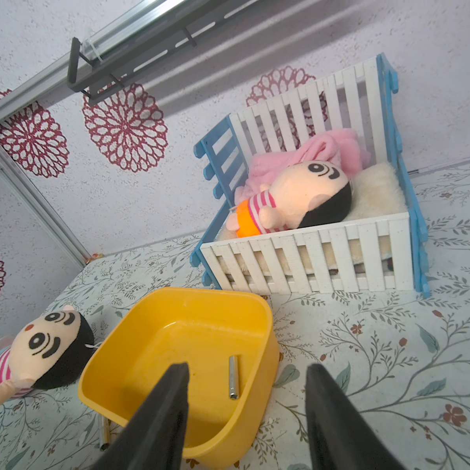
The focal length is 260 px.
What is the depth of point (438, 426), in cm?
21.8
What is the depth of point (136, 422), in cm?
6.7
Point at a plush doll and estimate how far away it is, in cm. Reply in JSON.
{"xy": [43, 359], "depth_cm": 38.7}
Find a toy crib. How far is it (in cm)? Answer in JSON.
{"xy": [354, 93], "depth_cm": 45.0}
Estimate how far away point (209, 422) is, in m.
0.293
